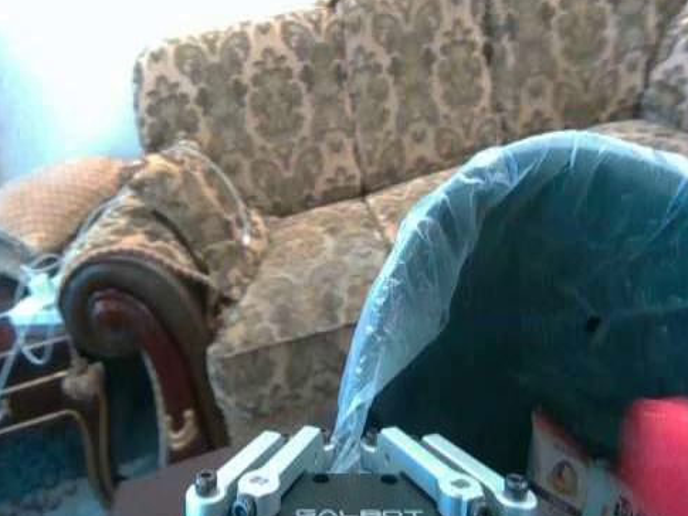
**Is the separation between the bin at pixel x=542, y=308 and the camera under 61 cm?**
Yes.

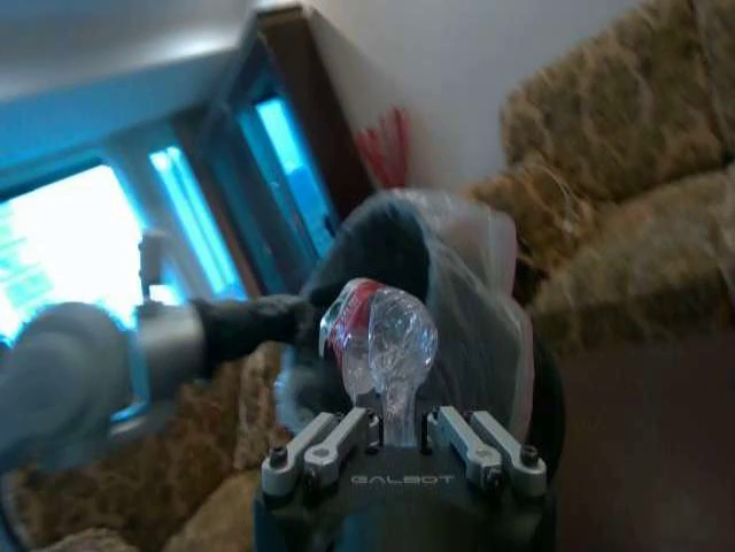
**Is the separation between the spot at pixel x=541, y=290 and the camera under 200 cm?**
Yes.

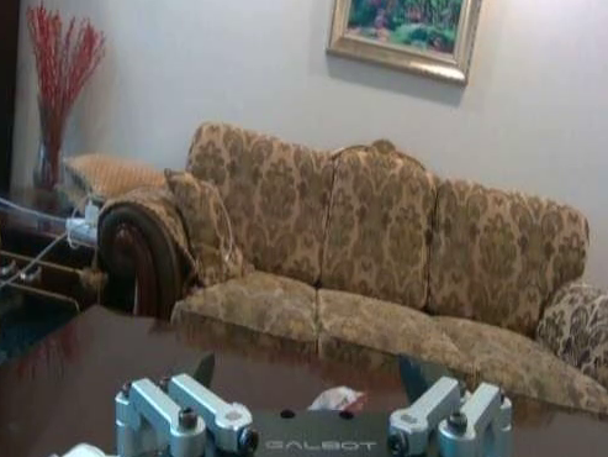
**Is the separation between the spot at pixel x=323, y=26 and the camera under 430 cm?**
Yes.

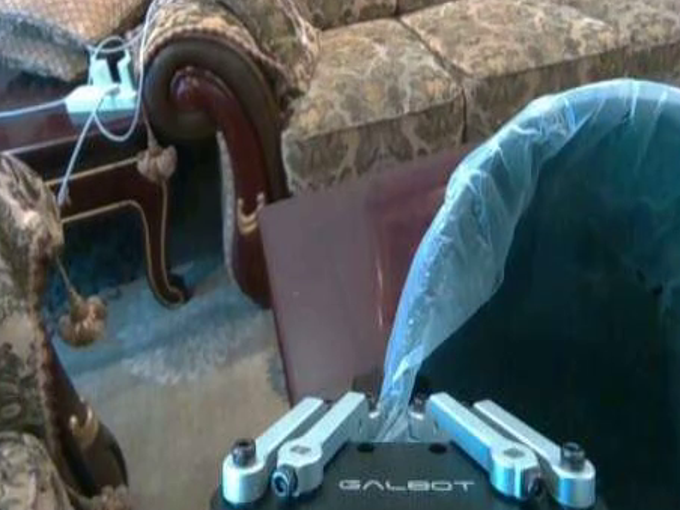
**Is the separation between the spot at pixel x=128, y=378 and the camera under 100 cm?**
No.

